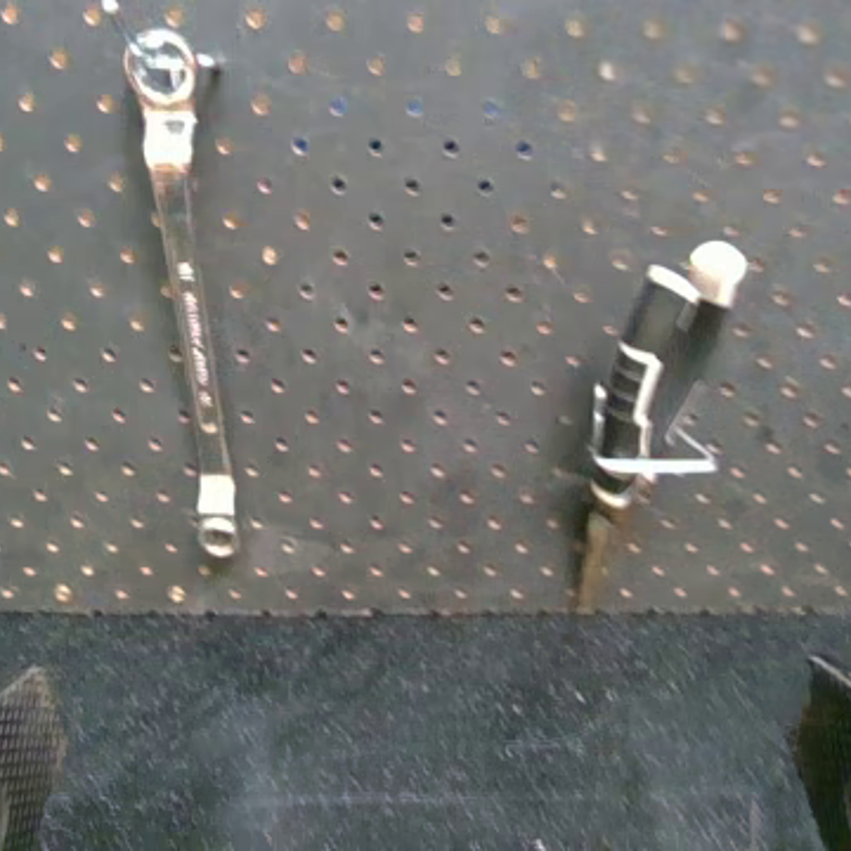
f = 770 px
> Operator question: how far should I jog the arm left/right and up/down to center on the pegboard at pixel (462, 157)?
5 mm to the right, 39 mm up
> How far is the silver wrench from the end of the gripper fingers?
About 220 mm
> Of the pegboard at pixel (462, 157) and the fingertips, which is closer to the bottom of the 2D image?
The fingertips
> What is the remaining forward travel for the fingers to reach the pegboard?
About 213 mm
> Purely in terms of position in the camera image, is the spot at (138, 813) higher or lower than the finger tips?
Lower
